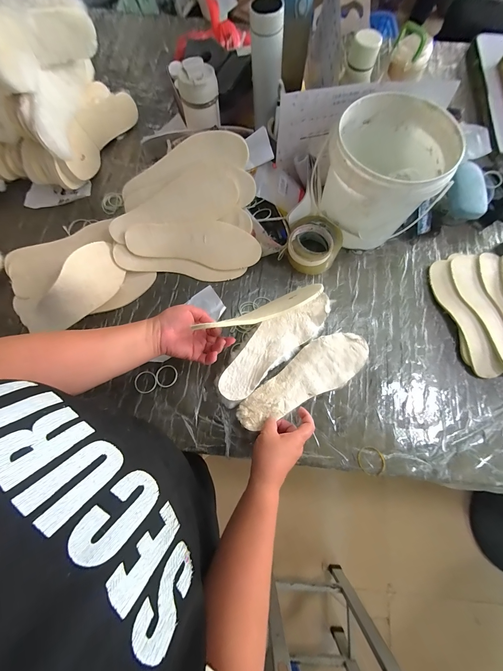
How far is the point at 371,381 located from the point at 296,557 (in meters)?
0.961

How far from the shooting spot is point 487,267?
56.0cm

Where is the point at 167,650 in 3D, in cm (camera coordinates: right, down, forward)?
(-5.3, 20.1, 16.9)

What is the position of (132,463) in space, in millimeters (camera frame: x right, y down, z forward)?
(-103, 111, 231)

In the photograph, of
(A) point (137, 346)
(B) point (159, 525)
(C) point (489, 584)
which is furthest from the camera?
(C) point (489, 584)

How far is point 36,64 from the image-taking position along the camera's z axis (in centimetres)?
50.0

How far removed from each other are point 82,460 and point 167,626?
0.129 metres

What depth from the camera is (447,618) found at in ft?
3.274

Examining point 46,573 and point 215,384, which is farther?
point 215,384

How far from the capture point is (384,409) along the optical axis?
0.500 meters

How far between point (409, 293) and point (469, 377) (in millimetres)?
200

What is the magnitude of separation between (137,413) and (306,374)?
1.042 feet

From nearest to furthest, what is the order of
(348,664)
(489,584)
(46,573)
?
(46,573)
(348,664)
(489,584)

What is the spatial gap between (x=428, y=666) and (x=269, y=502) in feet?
4.080

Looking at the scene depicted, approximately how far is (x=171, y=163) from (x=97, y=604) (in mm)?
623

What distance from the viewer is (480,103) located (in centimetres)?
73.3

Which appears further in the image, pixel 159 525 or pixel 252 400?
pixel 252 400

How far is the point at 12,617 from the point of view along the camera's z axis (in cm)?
13.5

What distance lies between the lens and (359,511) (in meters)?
1.123

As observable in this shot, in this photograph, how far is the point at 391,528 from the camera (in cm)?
108.7

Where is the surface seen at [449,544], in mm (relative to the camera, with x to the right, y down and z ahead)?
(780, 823, 1043)

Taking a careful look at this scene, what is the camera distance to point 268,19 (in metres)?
0.485

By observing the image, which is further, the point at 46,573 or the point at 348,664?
the point at 348,664
